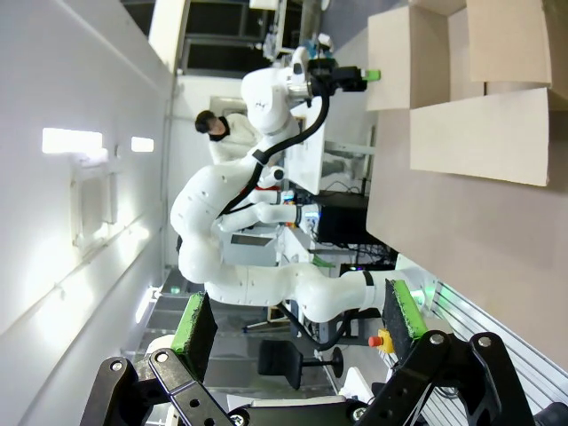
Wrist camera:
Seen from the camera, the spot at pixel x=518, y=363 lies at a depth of 16.7 inches.
